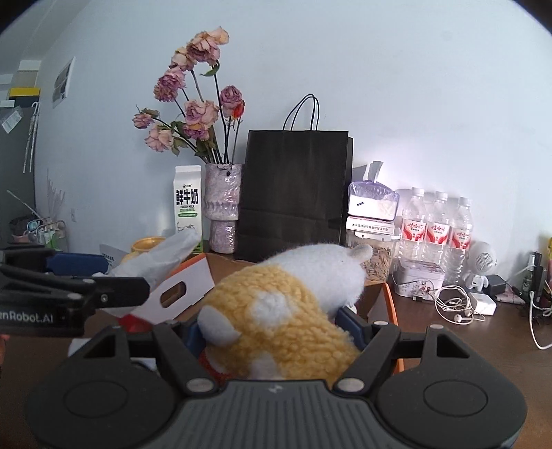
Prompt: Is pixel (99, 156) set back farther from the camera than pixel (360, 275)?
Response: yes

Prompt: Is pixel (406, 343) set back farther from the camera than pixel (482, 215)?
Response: no

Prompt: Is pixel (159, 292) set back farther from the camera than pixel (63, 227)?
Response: no

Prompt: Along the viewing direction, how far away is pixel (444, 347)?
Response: Roughly 7.2 cm from the viewpoint.

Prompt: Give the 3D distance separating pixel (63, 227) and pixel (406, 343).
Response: Around 198.6 cm, point to point.

